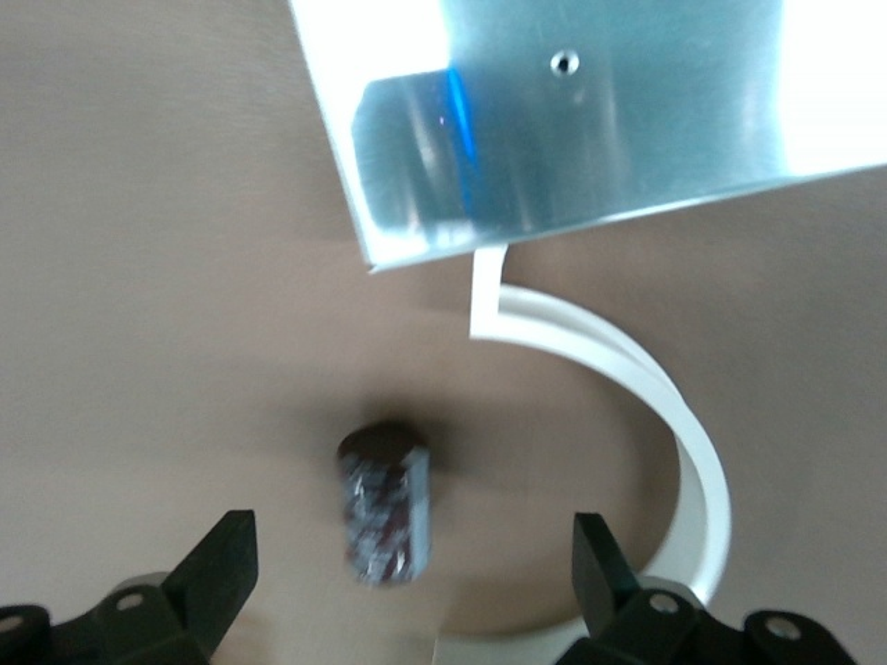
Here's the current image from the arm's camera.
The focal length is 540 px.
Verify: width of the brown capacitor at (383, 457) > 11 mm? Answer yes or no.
yes
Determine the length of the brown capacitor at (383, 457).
about 53 mm
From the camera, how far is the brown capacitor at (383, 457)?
about 168 mm
